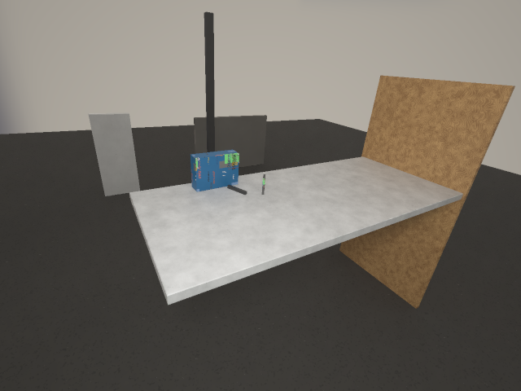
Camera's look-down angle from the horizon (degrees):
26
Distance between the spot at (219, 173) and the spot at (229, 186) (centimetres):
6.7
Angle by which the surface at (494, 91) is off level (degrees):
90
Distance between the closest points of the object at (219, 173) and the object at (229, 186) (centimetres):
1.1
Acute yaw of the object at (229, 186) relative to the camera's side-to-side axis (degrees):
36
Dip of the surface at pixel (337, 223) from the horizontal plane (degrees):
0
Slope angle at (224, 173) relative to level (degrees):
90
